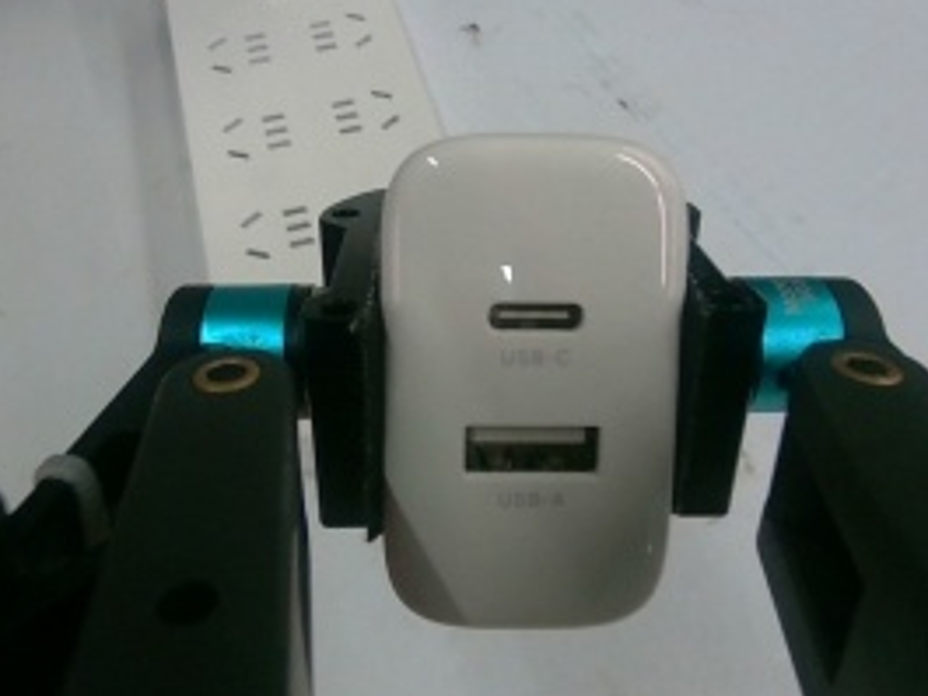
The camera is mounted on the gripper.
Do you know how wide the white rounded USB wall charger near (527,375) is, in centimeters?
I'd put it at 3 centimeters.
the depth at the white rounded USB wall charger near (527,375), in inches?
Depth: 4 inches.
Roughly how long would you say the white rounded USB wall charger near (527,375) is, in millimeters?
That's around 61 millimeters.
